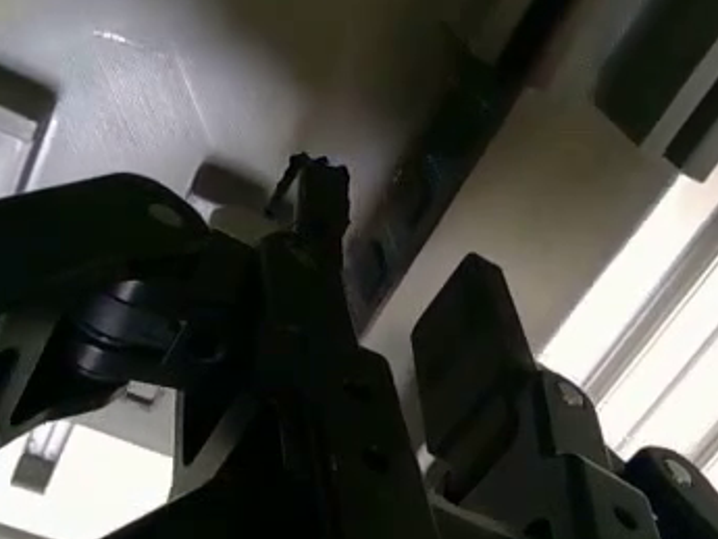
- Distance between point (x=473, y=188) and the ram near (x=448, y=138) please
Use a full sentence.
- The actual distance between point (x=473, y=188) and the ram near (x=448, y=138) is close to 1.9 cm.
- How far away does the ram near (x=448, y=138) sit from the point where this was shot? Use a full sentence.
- The ram near (x=448, y=138) appears at a camera distance of 15.7 cm.
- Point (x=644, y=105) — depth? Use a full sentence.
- The picture puts point (x=644, y=105) at a depth of 15.3 cm.
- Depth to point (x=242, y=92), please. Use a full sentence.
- From the viewpoint of this photo, point (x=242, y=92) is 15.9 cm away.
